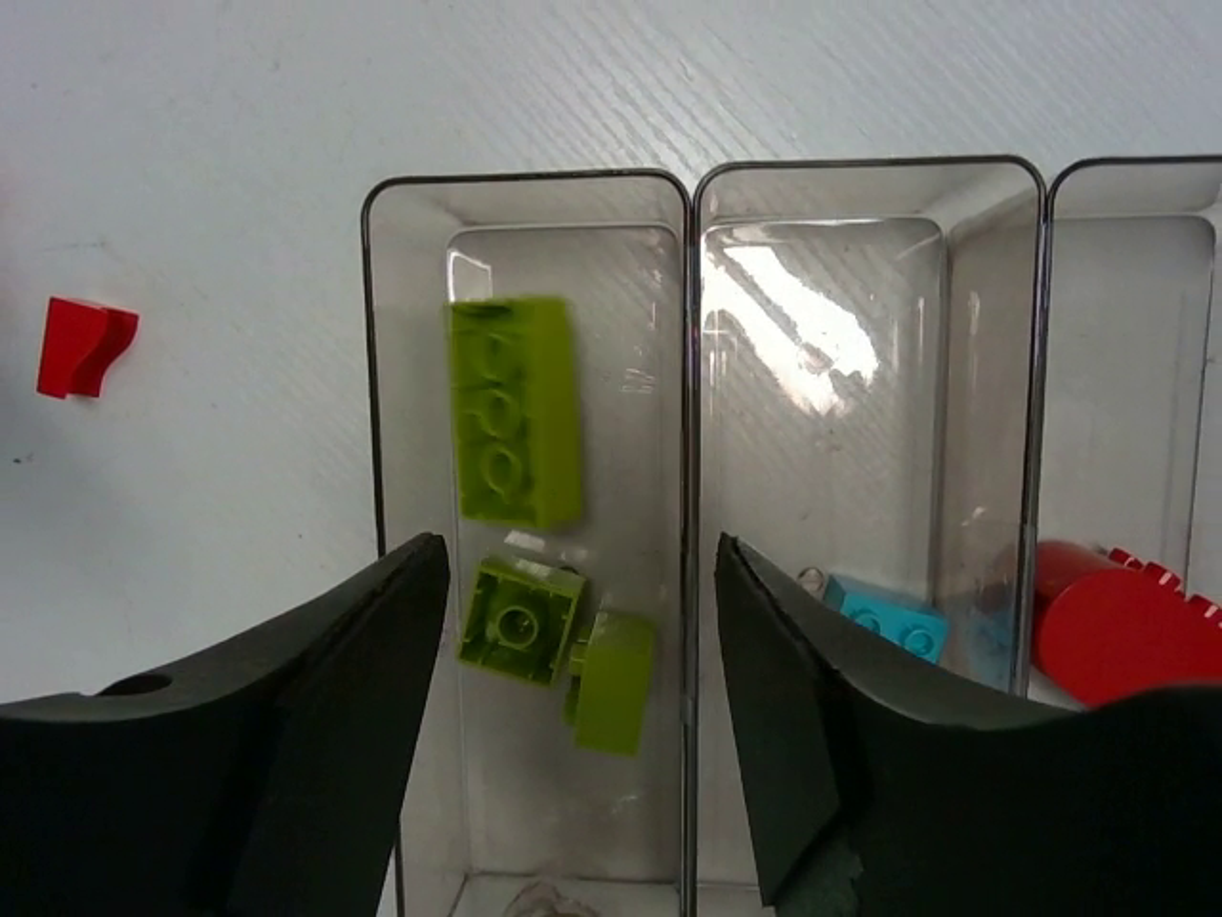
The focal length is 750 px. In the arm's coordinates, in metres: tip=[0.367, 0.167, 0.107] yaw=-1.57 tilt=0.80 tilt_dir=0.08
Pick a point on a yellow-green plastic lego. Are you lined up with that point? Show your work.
Yellow-green plastic lego: at (613, 650)
Going straight down, the gripper lands at: (614, 494)
Offset right in the picture ≈ 0.003 m
Offset up in the picture ≈ -0.041 m
Picture right, in the arm's axes = (cos(yaw), sin(yaw)) = (cos(-1.57), sin(-1.57)) = (0.001, -1.000)
Picture up, in the arm's axes = (-sin(yaw), cos(yaw)) = (1.000, 0.001)
Move = offset right * picture right + offset up * picture up = 0.003 * (0.001, -1.000) + (-0.041) * (1.000, 0.001) = (-0.041, -0.003) m
New position = tip + move = (0.367, 0.167) + (-0.041, -0.003) = (0.326, 0.164) m
Distance to move = sqrt((-0.041)^2 + (-0.003)^2) = 0.041 m
Lined up (within 0.02 m)? 0.041 >= 0.02, so no
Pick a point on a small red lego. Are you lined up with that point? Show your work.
Small red lego: at (86, 335)
Going straight down, the gripper lands at: (614, 494)
Offset right in the picture ≈ -0.169 m
Offset up in the picture ≈ 0.050 m
Picture right, in the arm's axes = (cos(yaw), sin(yaw)) = (cos(-1.57), sin(-1.57)) = (0.001, -1.000)
Picture up, in the arm's axes = (-sin(yaw), cos(yaw)) = (1.000, 0.001)
Move = offset right * picture right + offset up * picture up = -0.169 * (0.001, -1.000) + 0.050 * (1.000, 0.001) = (0.050, 0.169) m
New position = tip + move = (0.367, 0.167) + (0.050, 0.169) = (0.417, 0.336) m
Distance to move = sqrt(0.050^2 + 0.169^2) = 0.176 m
Lined up (within 0.02 m)? 0.176 >= 0.02, so no
